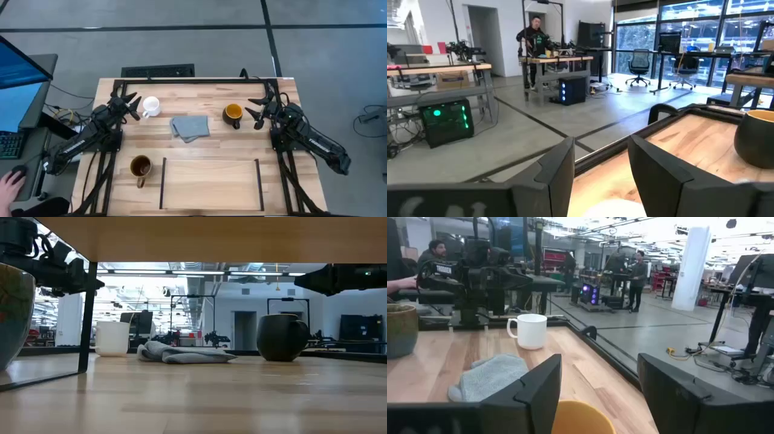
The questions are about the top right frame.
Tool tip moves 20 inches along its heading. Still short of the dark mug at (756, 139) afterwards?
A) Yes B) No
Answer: B
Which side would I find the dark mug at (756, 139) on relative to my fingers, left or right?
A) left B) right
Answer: B
